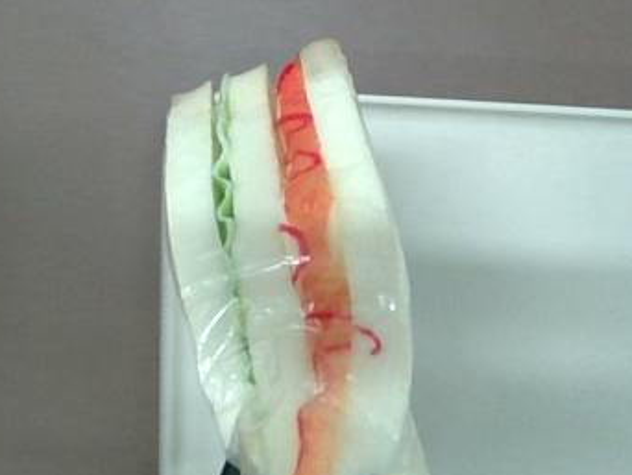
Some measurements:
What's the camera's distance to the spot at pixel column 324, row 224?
Approx. 14.0 cm.
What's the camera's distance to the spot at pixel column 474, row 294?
Approx. 32.4 cm.
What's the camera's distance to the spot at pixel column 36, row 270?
Approx. 33.3 cm.
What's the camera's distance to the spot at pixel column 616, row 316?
Approx. 32.2 cm.
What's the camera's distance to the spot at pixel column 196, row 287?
Approx. 14.4 cm.
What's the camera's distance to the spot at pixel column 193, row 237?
Approx. 14.7 cm.
